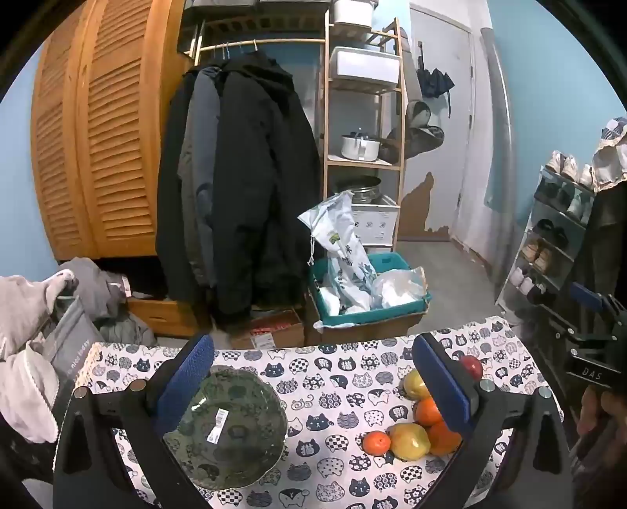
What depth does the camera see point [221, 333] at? 98 cm
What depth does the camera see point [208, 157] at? 53 cm
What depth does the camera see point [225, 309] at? 67 cm
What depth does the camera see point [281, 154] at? 60 cm
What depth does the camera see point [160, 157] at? 54 cm
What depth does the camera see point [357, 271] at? 69 cm
